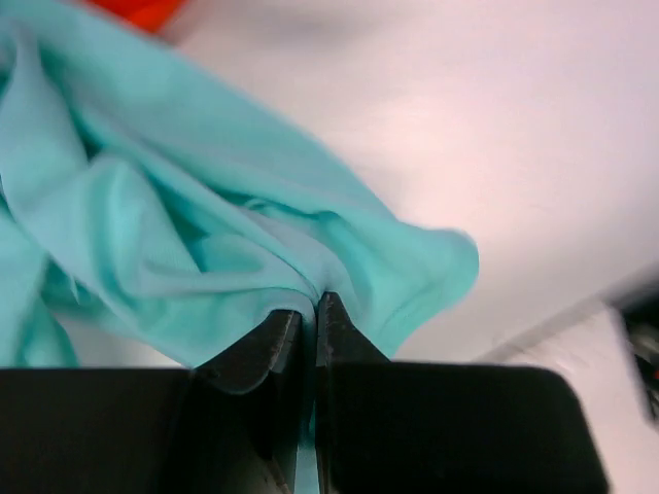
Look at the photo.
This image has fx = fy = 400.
Prompt: Range to pixel (x=250, y=145) in cm? Format: JSON
Response: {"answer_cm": 21.4}

Prompt: I'd like the distance from the camera to pixel (x=635, y=41). Report lengths in cm. Format: JSON
Response: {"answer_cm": 32.4}

Prompt: Camera-to-pixel (x=511, y=73) range in cm? Format: JSON
Response: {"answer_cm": 30.4}

Prompt: Find the distance between pixel (x=493, y=436) and the camera. Report lengths in cm. Format: JSON
Response: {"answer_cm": 3.5}

Prompt: Distance of pixel (x=511, y=73) relative to pixel (x=250, y=145) in cm? Format: JSON
Response: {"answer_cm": 21.8}

Prompt: How much distance separates the camera from pixel (x=504, y=89) in cm? Format: JSON
Response: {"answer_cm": 30.4}

Prompt: Is pixel (x=151, y=240) nearer to the point the photo was taken from than pixel (x=492, y=284)? Format: JSON
Response: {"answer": true}

Prompt: Distance from pixel (x=151, y=240) to pixel (x=504, y=89) in cm? Format: JSON
Response: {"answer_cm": 27.5}

